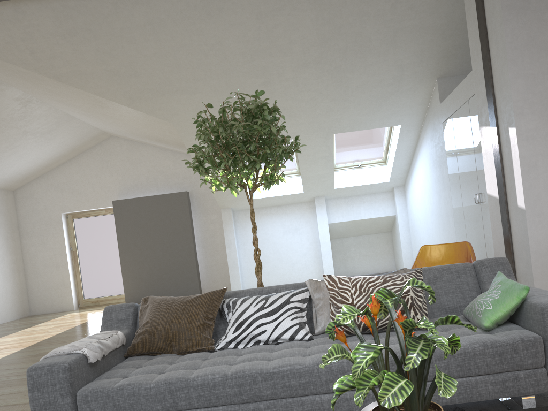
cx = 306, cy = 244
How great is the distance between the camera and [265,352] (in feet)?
7.83

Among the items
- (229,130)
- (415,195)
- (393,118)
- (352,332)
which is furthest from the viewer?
(415,195)

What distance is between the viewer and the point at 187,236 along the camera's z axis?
10.1 meters

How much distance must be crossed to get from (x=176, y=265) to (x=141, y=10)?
19.8ft

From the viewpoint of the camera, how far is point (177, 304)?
2.74 metres

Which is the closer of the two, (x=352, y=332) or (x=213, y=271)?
(x=352, y=332)

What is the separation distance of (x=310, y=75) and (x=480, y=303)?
175 inches

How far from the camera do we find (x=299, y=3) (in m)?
4.98

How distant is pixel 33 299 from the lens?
34.4 feet

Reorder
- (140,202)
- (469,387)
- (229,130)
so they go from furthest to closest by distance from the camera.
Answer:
(140,202) > (229,130) > (469,387)

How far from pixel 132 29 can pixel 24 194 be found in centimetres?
702

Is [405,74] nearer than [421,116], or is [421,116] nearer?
[405,74]

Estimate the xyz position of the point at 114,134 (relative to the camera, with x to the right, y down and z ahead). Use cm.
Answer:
(-406, -233, 1005)

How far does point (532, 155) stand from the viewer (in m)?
3.85

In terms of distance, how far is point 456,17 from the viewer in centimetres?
540

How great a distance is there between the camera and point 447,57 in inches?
236

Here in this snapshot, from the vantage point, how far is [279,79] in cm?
604

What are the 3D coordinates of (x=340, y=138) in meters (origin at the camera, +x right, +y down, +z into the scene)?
(0.58, -1.82, 8.17)

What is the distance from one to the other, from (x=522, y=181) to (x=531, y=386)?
2228mm

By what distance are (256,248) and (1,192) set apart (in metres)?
9.11

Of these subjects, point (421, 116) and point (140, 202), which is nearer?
point (421, 116)

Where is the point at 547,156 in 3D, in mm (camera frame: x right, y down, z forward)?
(1945, -715, 3844)

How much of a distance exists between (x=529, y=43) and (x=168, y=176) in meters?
8.12
